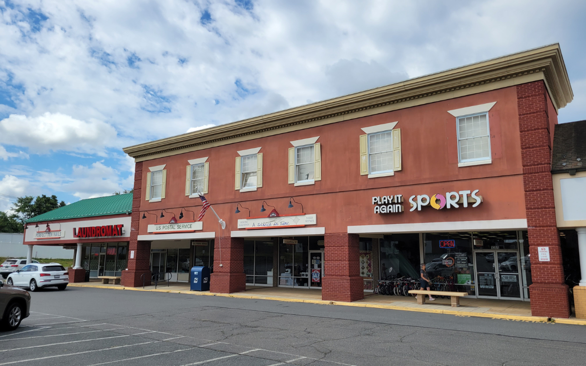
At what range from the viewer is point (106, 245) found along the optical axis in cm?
3497

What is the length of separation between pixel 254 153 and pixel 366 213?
7009 millimetres

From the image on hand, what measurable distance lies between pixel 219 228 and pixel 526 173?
47.2 feet

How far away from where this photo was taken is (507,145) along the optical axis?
1486 cm

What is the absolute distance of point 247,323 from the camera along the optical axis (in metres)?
12.5

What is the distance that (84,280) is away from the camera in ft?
99.8

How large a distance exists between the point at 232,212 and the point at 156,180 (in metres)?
6.72

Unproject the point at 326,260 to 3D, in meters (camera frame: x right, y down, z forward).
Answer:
(1.45, 3.31, 18.42)

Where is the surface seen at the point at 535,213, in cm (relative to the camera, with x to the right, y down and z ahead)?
(789, 99, 1400)

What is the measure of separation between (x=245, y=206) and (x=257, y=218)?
3.50 feet

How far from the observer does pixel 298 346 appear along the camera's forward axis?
30.6 ft

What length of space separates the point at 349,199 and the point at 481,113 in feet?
19.7

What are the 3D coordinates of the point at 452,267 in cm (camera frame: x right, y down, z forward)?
(707, 374, 1906)

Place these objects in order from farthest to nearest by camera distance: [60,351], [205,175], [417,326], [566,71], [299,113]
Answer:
[205,175], [299,113], [566,71], [417,326], [60,351]

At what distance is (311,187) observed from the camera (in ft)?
63.3

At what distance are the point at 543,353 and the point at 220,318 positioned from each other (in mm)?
8647

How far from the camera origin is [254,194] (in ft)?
69.9

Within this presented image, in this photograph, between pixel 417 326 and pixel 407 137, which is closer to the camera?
pixel 417 326

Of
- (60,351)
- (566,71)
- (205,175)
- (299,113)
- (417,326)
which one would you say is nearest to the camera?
(60,351)

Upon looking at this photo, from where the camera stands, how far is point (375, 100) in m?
17.8

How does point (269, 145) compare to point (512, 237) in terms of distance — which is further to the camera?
point (269, 145)

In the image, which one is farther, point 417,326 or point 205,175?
point 205,175

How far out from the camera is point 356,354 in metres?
8.63
